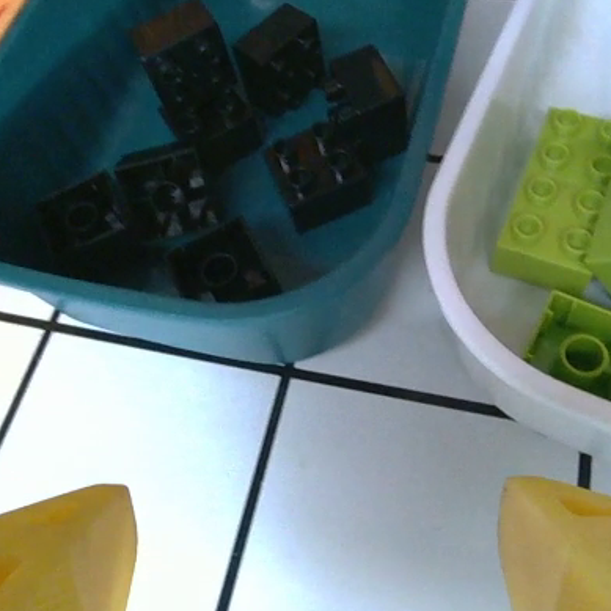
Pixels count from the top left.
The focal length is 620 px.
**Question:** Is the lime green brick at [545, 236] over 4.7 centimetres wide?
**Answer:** No

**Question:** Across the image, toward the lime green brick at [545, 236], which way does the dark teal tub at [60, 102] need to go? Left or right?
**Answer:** Right

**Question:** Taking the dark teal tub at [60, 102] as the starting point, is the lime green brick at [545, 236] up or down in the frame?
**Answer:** Down

